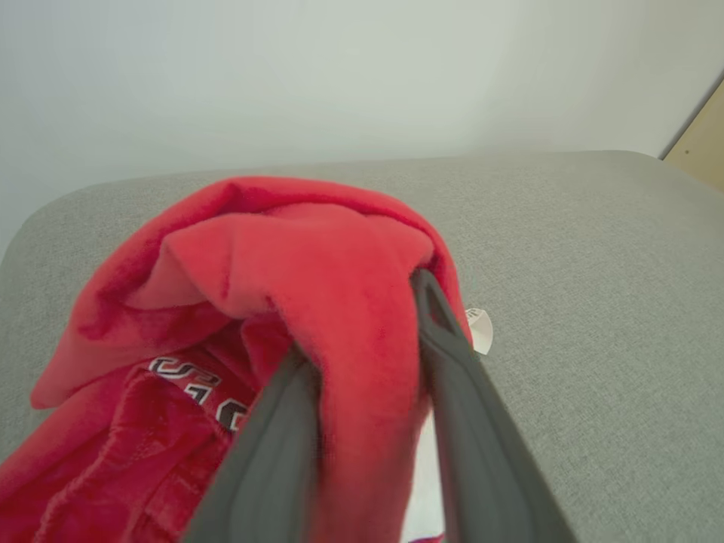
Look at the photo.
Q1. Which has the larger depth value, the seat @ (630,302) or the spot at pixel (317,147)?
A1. the spot at pixel (317,147)

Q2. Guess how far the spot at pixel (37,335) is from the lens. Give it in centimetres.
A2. 23.4 centimetres

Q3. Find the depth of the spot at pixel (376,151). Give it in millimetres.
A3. 731 millimetres

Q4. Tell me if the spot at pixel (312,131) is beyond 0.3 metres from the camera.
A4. yes

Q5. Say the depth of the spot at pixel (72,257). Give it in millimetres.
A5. 287 millimetres

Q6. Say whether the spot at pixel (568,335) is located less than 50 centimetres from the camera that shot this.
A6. yes

